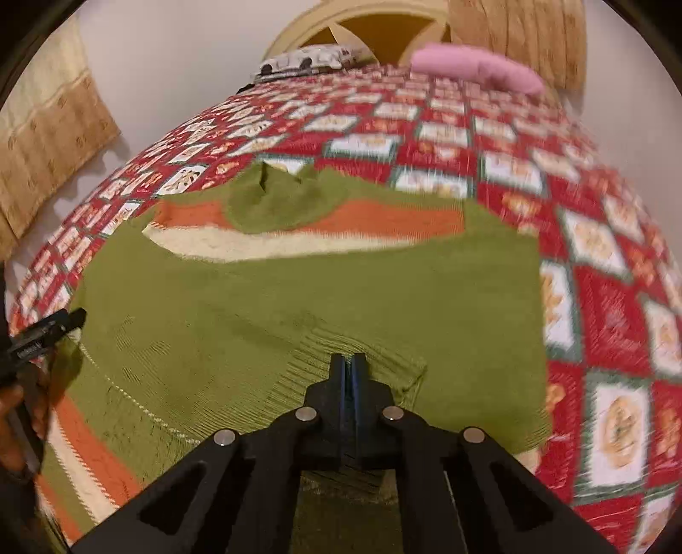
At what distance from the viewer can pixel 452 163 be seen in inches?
9.94

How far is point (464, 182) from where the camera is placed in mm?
234

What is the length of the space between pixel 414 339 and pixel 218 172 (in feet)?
1.131

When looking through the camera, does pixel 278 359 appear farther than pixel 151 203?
No

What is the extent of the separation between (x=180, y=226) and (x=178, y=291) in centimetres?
10.9

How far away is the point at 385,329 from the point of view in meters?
0.138

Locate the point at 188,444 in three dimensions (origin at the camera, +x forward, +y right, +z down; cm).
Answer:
(10.4, -8.2, 8.0)

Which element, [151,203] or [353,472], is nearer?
[353,472]

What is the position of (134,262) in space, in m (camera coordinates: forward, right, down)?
(0.195, -0.206, -0.030)

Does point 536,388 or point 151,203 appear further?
point 151,203

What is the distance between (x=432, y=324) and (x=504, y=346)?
43 mm

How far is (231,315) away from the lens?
0.491ft

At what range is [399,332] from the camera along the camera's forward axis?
0.446 ft

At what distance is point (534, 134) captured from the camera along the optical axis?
1.124 ft

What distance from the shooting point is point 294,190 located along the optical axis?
0.230 metres

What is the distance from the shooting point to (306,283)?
16.4cm

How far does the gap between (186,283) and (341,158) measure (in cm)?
21.8

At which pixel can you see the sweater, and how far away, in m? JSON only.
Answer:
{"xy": [298, 306], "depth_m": 0.151}
